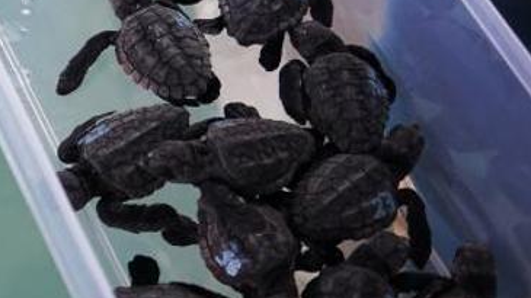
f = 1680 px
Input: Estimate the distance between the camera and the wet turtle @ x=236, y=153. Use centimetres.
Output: 60.8cm
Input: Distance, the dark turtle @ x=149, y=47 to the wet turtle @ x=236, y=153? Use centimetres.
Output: 5.8cm
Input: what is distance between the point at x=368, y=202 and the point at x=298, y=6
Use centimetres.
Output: 9.2cm
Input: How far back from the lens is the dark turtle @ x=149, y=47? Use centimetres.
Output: 64.0cm
